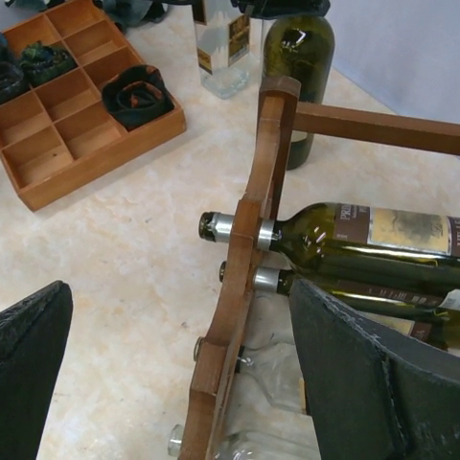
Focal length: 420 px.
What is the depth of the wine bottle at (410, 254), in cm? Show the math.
Actual size ≈ 6.2 cm
Edges: (405, 291), (416, 213)
Apparent size = sqrt((416 - 405)^2 + (291 - 213)^2) = 79 px
Depth = focal length * actual size / apparent size = 420 * 6.2 / 79 = 33.0 cm
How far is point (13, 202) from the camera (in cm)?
60.9
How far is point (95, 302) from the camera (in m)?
0.527
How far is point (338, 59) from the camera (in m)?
0.670
